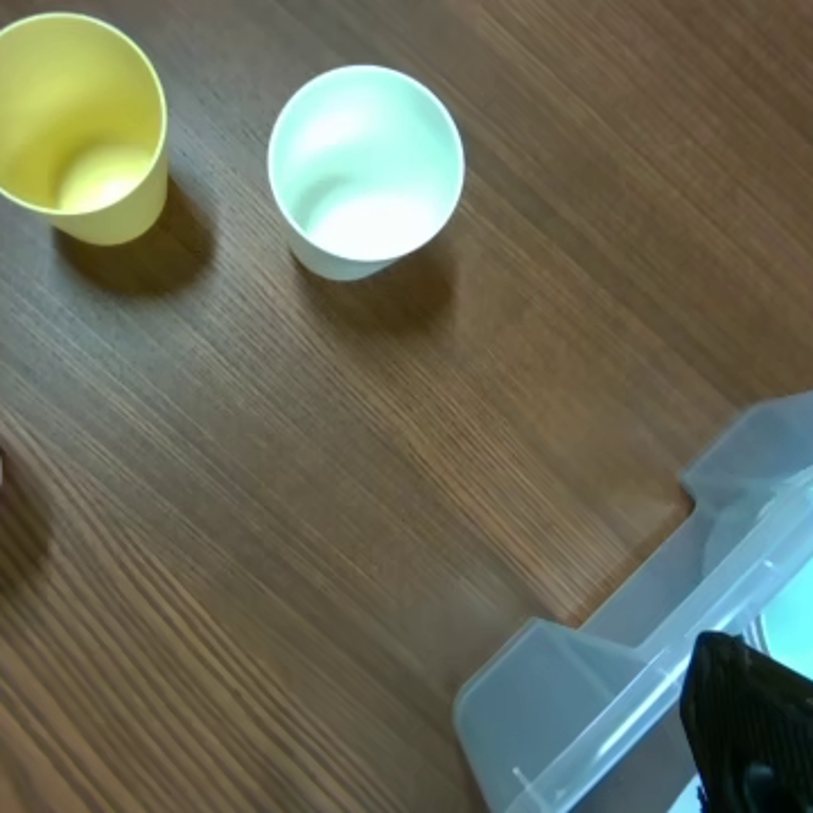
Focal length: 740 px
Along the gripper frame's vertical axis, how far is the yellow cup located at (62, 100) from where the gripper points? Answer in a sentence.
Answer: The yellow cup located at (62, 100) is 5.2cm up.
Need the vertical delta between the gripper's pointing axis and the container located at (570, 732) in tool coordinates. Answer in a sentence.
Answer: Move 13.7cm down.
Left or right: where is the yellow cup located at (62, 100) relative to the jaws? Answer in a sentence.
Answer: That's left.
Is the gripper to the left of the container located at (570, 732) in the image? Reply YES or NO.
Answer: YES.
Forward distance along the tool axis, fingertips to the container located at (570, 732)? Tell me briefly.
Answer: Approx. 10.4cm.
